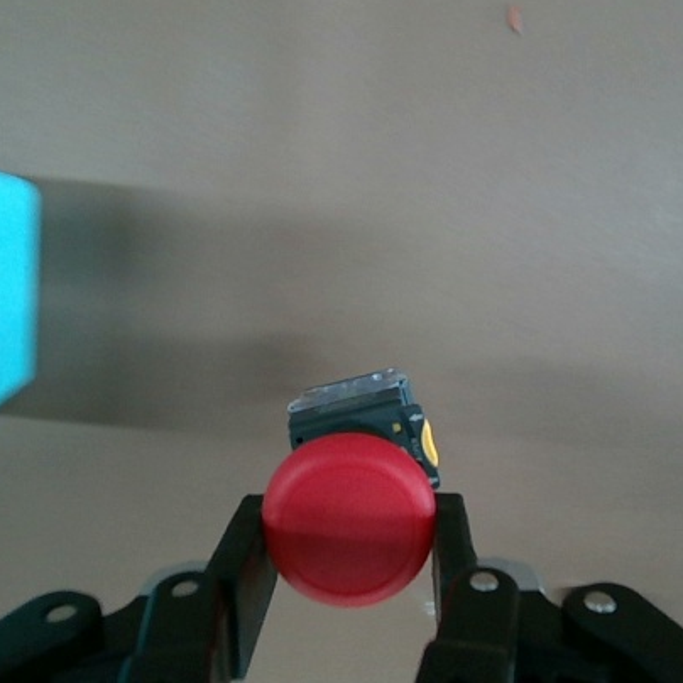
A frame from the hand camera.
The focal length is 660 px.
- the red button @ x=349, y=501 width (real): 4 cm
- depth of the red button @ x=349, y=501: 14 cm
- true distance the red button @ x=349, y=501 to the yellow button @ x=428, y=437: 5 cm
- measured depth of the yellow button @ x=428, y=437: 19 cm
